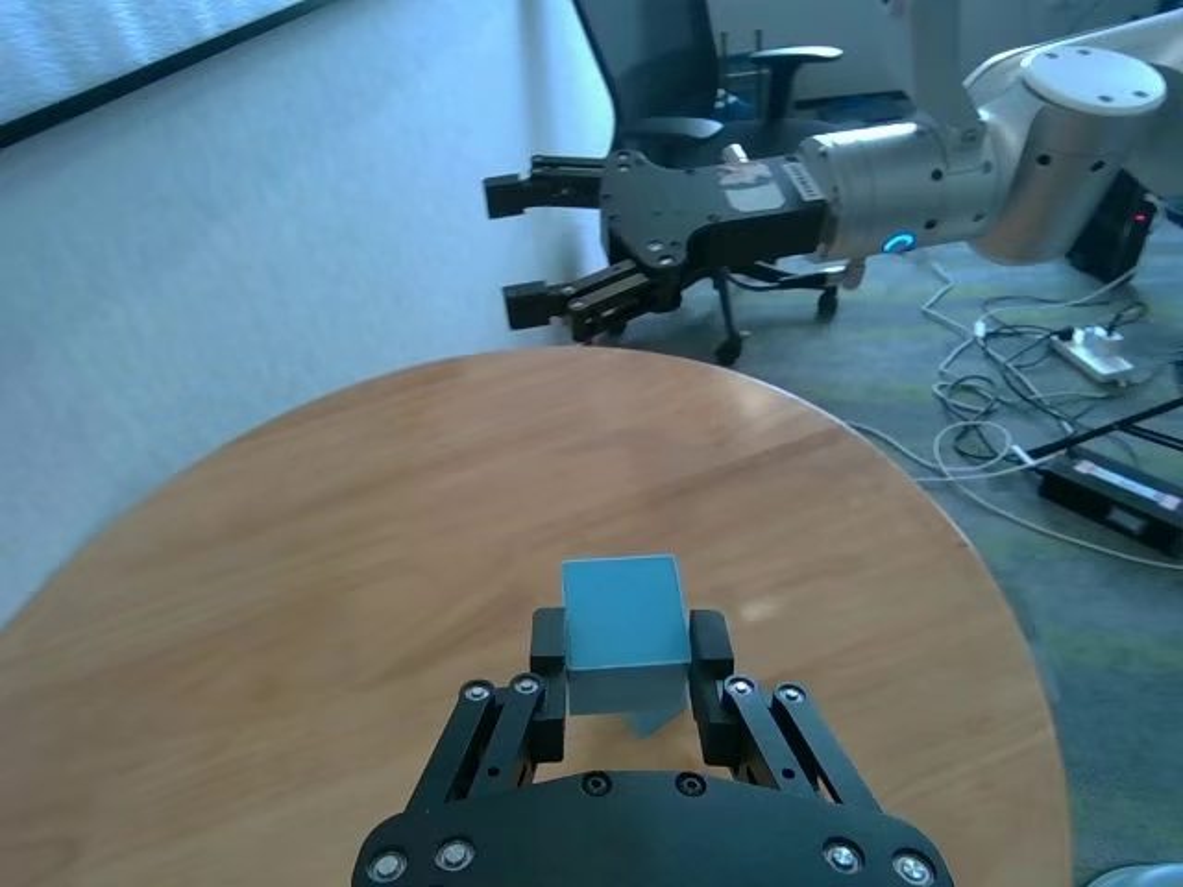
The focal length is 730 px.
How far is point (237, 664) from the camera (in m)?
0.410
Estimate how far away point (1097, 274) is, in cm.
187.0
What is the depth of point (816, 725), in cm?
13.9
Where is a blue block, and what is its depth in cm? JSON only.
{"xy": [625, 610], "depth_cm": 17.8}
